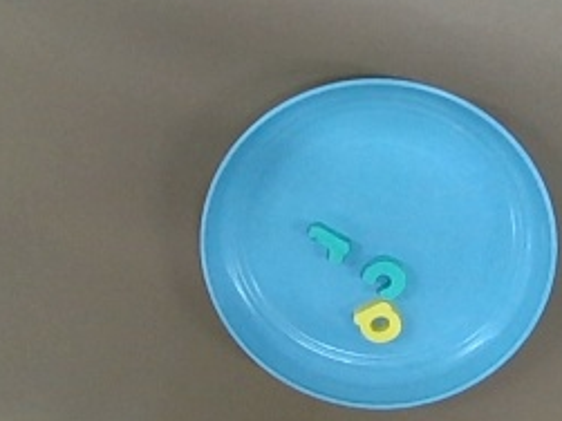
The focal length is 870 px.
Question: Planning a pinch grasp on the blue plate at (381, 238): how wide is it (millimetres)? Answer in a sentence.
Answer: The breadth of the blue plate at (381, 238) is about 197 millimetres.

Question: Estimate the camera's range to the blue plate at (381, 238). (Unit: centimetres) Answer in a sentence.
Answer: The blue plate at (381, 238) sits 50.0 centimetres from the camera.

